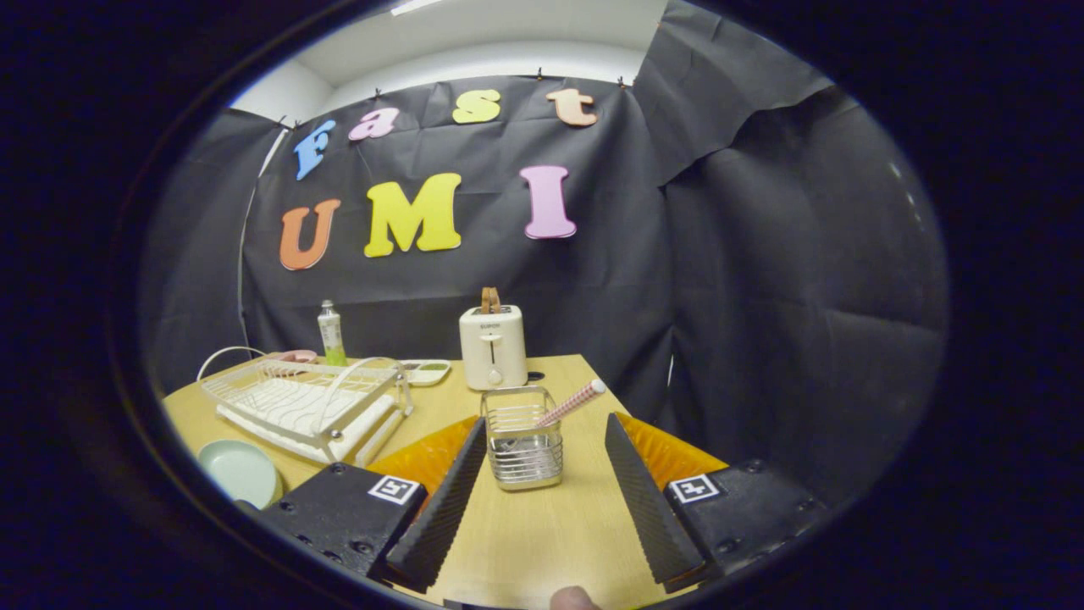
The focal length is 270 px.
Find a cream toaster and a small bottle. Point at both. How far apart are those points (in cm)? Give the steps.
Cream toaster: at (491, 331), depth ≈ 47.5 cm
Small bottle: at (329, 316), depth ≈ 51.2 cm
Difference in the image plane ≈ 44.8 cm
Depth difference = 51.2 - 47.5 = 3.7 cm
Straight-line distance = √(difference in the image plane² + depth difference²) = √(44.8² + 3.7²) = 45.0 cm
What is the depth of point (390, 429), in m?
0.304
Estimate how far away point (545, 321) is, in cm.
83.2
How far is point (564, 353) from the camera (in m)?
0.846
